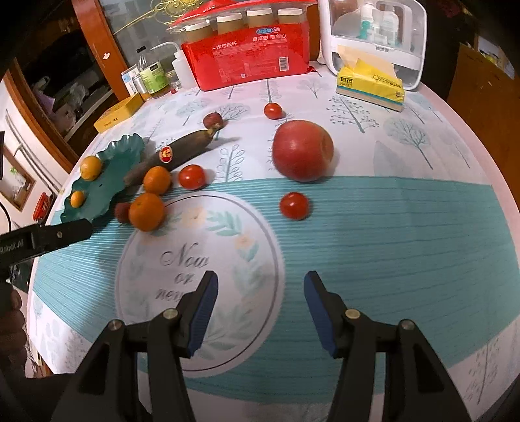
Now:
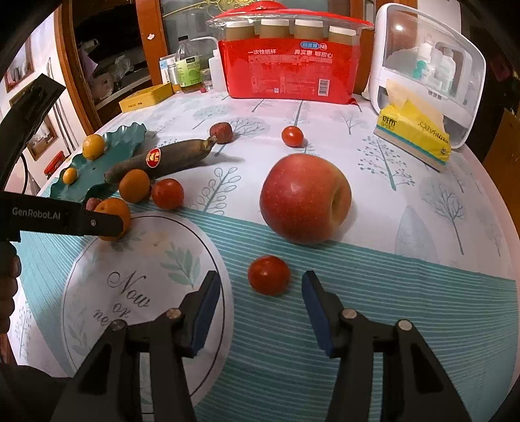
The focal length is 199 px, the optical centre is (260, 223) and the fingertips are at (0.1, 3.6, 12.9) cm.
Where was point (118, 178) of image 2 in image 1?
[139, 179]
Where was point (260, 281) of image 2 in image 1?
[291, 210]
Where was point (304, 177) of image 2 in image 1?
[299, 136]
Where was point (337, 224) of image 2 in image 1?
[328, 161]
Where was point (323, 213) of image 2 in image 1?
[318, 157]
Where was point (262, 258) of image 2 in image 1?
[287, 195]
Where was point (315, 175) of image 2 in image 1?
[306, 132]
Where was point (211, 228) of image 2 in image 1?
[237, 191]
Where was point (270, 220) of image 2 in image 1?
[283, 171]
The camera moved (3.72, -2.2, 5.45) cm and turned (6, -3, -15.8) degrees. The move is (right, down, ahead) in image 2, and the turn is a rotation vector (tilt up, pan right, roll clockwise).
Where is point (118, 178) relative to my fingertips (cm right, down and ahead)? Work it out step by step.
In image 1: (139, 179)
Lens distortion: too large to triangulate
Depth ~ 19.3 cm
Right of the camera ~ -17.4 cm
Down from the camera ~ -5.5 cm
Offset = (right, down, depth) - fingertips = (-17.4, -5.5, 19.3) - (0.1, 3.6, 12.9) = (-17.5, -9.1, 6.4) cm
Between the fingers? no
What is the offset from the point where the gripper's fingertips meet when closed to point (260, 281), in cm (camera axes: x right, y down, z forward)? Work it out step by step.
In image 1: (291, 210)
Lens distortion: small
Corrected for the turn = (291, 210) rotated by (-6, 3, 15.8) degrees = (301, 241)
Disparity in x = 301 - 260 = 41 px
Pixels from centre = 301 - 260 = 41 px
Depth = (focal length * move right - pixels from centre * move ahead) / disparity = (199 * 3.72 - 41 * 5.45) / 41 = (740.28 - 223.45) / 41 = 516.83 / 41 = 12.6 cm
Right of the camera = (x - centre x) * depth / focal length = (260 - 260) * 12.6 / 199 = 0.0 cm
Down from the camera = (y - centre y) * depth / focal length = (281 - 223) * 12.6 / 199 = 3.7 cm
Offset = (right, down, depth) - fingertips = (0.0, 3.7, 12.6) - (0.1, 3.6, 12.9) = (-0.1, 0.1, -0.3) cm
Between the fingers? yes
